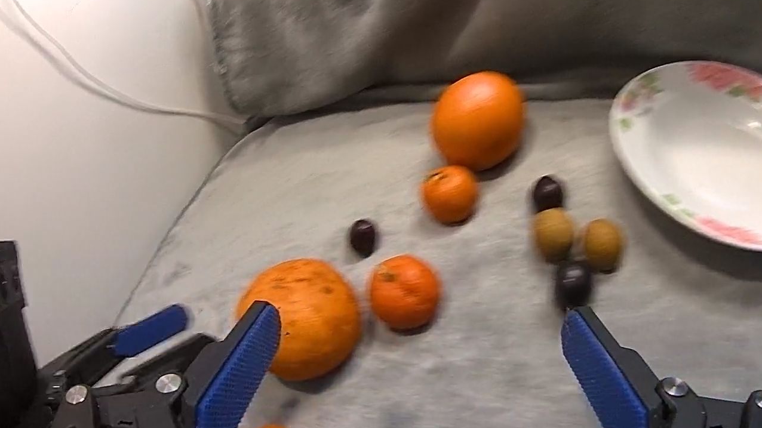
Operator: Tell me how wide the fruit @ (479, 113) is.
Robot: about 6.1cm
Operator: the smooth orange @ (403, 283) how wide
Robot: about 3.8cm
Operator: Tell me the distance from the viewpoint to the plate.
Robot: about 19.7cm
Operator: Measure the straight-line distance from the smooth orange @ (403, 283) to the fruit @ (479, 113).
Robot: about 11.6cm
Operator: Please report the distance between the lens and the fruit @ (479, 113).
Robot: about 22.7cm
